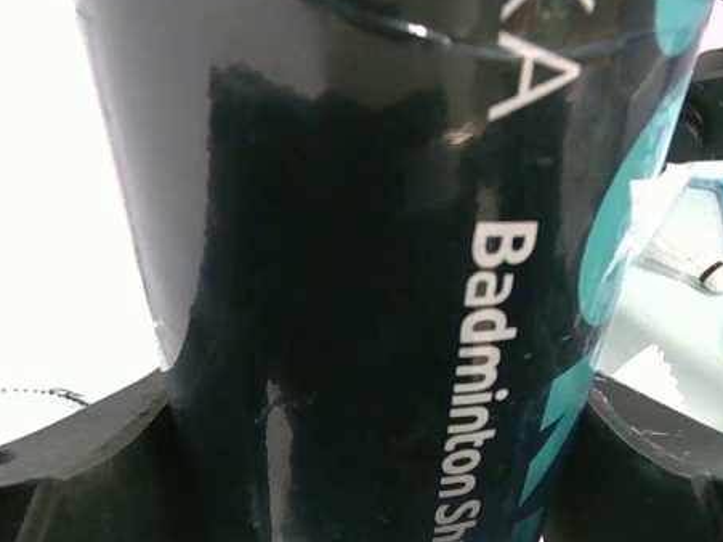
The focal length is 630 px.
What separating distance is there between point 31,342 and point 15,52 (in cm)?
28.7

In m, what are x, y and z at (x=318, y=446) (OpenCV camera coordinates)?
(-0.005, 0.021, 0.076)

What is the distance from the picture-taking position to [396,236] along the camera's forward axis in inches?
2.37

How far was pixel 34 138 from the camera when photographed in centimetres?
62.1

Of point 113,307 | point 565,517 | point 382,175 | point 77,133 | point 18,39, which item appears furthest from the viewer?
point 113,307

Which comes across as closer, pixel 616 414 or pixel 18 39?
pixel 616 414

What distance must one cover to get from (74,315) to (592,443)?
69.4cm

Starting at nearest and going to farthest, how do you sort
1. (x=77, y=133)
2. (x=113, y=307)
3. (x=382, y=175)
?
(x=382, y=175), (x=77, y=133), (x=113, y=307)

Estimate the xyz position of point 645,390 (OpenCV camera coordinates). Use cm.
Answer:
(23.7, 10.0, 51.1)

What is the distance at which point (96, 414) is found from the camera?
9.5 cm

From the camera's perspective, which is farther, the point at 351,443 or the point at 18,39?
the point at 18,39

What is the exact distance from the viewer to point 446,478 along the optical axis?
7.9 cm

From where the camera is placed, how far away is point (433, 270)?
6.2 centimetres

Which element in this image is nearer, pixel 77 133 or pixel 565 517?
pixel 565 517

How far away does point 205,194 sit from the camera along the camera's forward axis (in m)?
0.063

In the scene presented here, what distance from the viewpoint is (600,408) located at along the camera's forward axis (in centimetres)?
9.0

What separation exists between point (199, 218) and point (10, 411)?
623 mm

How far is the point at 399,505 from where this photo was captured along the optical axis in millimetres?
80

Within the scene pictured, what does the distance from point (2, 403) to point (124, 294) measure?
161 mm

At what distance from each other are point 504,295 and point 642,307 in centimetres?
57.7

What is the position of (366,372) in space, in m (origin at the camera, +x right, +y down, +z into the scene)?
(0.001, 0.011, 0.069)

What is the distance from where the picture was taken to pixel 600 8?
52 mm

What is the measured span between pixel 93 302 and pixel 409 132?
2.327 ft
